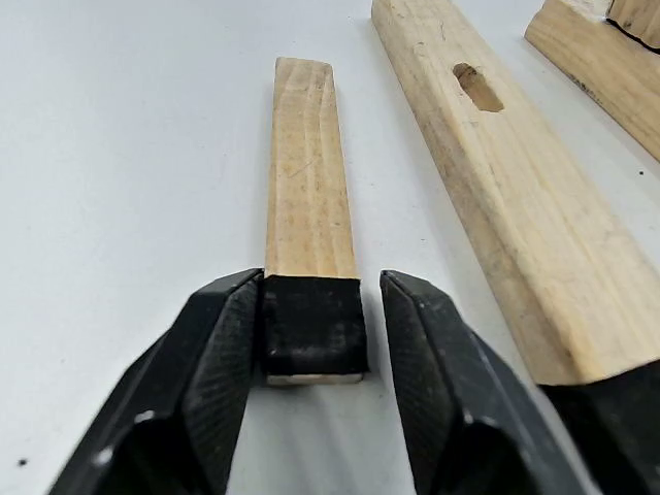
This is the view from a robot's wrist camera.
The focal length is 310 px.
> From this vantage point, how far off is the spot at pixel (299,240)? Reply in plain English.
The spot at pixel (299,240) has a depth from the camera of 0.09 meters.
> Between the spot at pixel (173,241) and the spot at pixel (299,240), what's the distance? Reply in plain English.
From the spot at pixel (173,241) to the spot at pixel (299,240) it is 0.04 meters.
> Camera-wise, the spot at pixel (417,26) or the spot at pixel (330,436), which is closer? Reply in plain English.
Of the spot at pixel (417,26) and the spot at pixel (330,436), the one in front from the camera's view is the spot at pixel (330,436).
